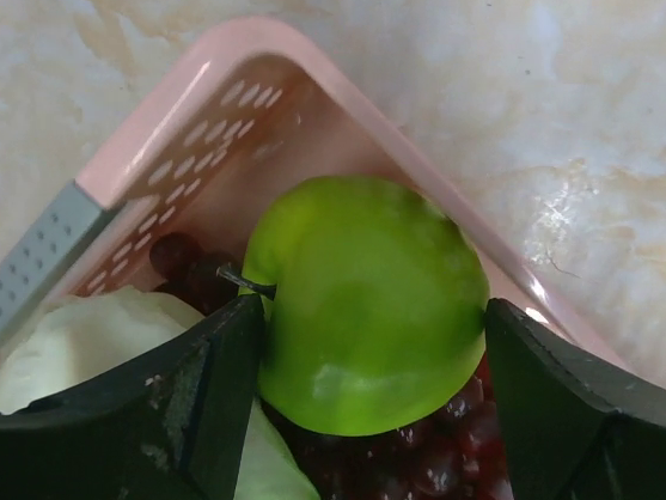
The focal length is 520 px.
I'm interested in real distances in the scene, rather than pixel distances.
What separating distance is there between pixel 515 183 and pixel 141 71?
0.503 feet

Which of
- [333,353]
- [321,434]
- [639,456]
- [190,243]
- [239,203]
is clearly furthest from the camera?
[239,203]

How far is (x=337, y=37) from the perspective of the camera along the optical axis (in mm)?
194

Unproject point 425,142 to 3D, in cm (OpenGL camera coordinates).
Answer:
(3.7, 4.2, -20.2)

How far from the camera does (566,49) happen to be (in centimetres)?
18.8

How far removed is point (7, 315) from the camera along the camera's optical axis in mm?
142

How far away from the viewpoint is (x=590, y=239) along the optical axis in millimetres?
209

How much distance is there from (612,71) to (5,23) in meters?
0.232

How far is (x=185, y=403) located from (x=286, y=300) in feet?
0.169

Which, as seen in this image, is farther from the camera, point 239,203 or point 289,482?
point 239,203

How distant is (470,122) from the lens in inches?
7.84

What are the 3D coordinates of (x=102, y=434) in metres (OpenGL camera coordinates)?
(-0.028, -0.023, -0.065)

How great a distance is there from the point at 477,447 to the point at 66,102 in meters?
0.201

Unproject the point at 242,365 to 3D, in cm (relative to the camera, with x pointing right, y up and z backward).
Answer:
(-2.2, -2.8, -12.8)

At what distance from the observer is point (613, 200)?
8.01 inches

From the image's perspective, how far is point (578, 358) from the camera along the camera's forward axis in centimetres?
9.5

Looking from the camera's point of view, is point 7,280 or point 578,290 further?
point 578,290

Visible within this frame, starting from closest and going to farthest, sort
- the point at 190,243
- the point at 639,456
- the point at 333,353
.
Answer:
the point at 639,456, the point at 333,353, the point at 190,243

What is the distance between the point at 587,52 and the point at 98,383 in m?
0.194

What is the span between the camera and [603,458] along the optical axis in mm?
69

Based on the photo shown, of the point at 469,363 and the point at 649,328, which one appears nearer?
the point at 469,363

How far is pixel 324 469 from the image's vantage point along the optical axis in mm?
169
